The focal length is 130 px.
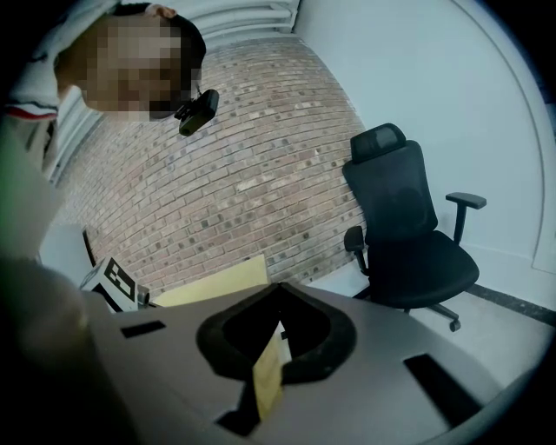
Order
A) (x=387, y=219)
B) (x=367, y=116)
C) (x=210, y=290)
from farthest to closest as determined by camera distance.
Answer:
1. (x=367, y=116)
2. (x=387, y=219)
3. (x=210, y=290)

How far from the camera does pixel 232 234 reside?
73.0 centimetres

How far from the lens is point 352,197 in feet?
2.705

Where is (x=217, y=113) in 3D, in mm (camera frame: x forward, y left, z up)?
(656, 397, 680)

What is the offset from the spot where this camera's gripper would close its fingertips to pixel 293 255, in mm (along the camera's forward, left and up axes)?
(686, -91, -173)

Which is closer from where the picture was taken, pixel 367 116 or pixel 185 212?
pixel 185 212

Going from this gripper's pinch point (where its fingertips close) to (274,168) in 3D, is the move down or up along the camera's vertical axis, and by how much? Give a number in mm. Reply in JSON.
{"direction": "up", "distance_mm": 355}

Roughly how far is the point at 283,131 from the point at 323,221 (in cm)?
61.8

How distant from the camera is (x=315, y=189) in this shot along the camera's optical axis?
2.569ft

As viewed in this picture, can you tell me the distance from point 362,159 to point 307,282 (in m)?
0.870

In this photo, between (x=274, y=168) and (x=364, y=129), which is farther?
(x=364, y=129)

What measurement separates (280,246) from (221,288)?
44.6 cm

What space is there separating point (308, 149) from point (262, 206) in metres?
0.464

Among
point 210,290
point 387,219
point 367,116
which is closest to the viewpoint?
point 210,290

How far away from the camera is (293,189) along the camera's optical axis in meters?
0.763

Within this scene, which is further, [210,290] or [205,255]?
[205,255]

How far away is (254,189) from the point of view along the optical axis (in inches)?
28.80

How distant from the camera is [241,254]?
0.746 meters

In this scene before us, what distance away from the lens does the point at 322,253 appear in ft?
2.694

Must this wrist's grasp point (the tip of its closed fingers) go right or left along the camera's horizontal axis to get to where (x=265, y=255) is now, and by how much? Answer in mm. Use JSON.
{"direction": "left", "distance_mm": 79}

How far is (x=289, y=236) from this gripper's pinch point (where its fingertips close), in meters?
0.680

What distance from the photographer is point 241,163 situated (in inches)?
27.88

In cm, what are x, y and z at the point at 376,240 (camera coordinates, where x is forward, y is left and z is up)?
(69.4, -59.5, -12.7)

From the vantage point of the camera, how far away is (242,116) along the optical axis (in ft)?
2.238

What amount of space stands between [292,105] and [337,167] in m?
0.524

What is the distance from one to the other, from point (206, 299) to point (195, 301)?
0.054 m

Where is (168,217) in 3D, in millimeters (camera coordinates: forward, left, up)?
(663, 679, 12)
